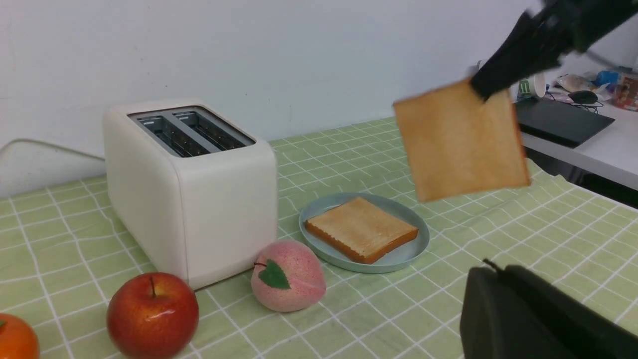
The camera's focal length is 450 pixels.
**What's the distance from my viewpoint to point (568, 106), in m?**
1.406 m

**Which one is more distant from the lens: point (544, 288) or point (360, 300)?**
Point (360, 300)

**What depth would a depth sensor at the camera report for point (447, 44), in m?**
1.182 m

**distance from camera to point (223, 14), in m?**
0.767 m

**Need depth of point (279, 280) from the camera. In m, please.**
0.464 m

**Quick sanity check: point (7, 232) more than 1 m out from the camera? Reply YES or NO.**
NO

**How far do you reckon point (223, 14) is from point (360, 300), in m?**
0.531 m

